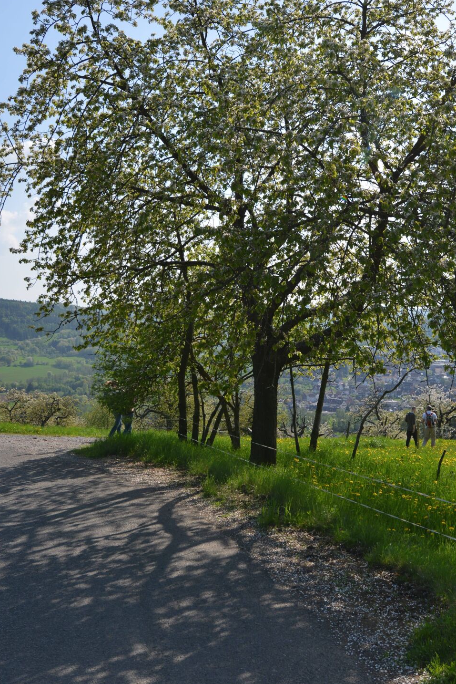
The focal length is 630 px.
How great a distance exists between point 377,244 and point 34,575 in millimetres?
6463

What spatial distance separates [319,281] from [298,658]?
6352mm

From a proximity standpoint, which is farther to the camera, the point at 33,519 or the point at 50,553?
the point at 33,519

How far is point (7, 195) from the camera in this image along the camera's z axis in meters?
13.7

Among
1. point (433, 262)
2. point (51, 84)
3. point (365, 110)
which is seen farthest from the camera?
point (51, 84)

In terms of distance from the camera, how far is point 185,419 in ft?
61.1

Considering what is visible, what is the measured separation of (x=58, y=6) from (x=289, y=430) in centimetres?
4651

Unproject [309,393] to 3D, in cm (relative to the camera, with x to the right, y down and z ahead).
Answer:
(257, 160, 1951)

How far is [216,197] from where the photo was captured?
12186 millimetres

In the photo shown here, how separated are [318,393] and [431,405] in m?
26.7

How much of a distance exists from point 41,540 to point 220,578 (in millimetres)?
3115

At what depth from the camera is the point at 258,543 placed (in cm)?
874

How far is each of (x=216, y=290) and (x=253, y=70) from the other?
4251mm

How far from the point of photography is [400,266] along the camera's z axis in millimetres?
8815

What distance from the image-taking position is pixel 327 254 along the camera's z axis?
9714mm

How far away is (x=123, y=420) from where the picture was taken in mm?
21134

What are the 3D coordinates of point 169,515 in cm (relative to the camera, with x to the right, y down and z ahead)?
(-92, 283, 1050)

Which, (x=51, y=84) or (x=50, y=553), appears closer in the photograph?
(x=50, y=553)

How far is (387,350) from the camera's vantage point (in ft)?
48.5

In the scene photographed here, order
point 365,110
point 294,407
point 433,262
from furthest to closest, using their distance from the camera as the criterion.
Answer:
point 294,407 → point 365,110 → point 433,262

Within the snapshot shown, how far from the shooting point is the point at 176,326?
1257 centimetres

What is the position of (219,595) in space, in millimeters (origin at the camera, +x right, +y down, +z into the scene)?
(-76, 2710, 6885)

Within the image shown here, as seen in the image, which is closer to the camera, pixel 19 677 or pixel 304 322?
pixel 19 677
